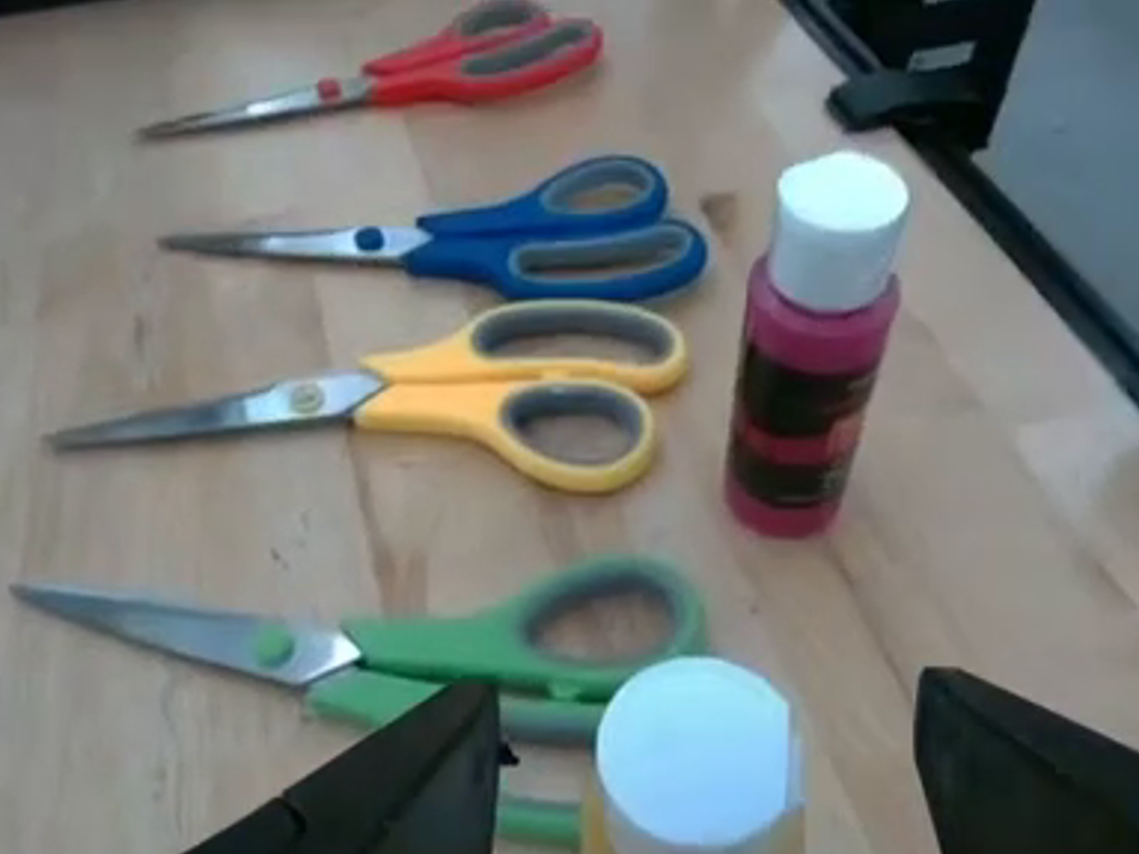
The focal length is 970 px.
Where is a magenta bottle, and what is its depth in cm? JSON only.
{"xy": [807, 343], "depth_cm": 20.7}
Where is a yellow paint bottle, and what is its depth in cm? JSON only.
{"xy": [688, 837], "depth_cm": 12.1}
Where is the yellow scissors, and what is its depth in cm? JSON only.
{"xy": [423, 406], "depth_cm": 28.5}
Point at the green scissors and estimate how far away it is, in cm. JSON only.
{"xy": [397, 656], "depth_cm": 23.6}
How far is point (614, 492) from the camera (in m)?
0.274
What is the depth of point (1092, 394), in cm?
29.1
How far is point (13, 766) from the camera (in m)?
0.230
